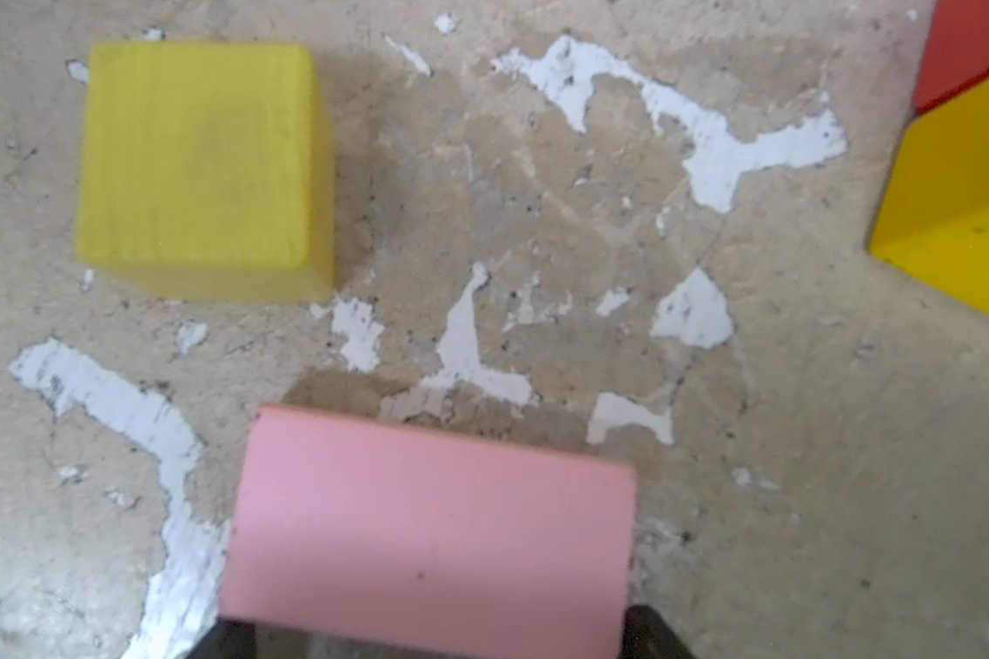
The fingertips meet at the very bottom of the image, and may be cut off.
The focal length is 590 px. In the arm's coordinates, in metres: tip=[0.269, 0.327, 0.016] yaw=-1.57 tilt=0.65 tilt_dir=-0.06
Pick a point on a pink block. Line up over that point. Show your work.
Pink block: at (431, 541)
Spot straight below the gripper: (431, 643)
Gap right in the image ≈ 0.000 m
Gap up in the image ≈ 0.016 m
Image right, in the arm's axes = (cos(yaw), sin(yaw)) = (cos(-1.57), sin(-1.57)) = (0.001, -1.000)
Image up, in the arm's axes = (-sin(yaw), cos(yaw)) = (1.000, 0.001)
Move = gap right * image right + gap up * image up = 0.000 * (0.001, -1.000) + 0.016 * (1.000, 0.001) = (0.016, 0.000) m
Target = tip + move = (0.269, 0.327) + (0.016, 0.000) = (0.285, 0.327) m
Length of the move = sqrt(0.016^2 + 0.000^2) = 0.016 m
Lined up to begin with (within 0.02 m)? 0.016 < 0.02, so yes
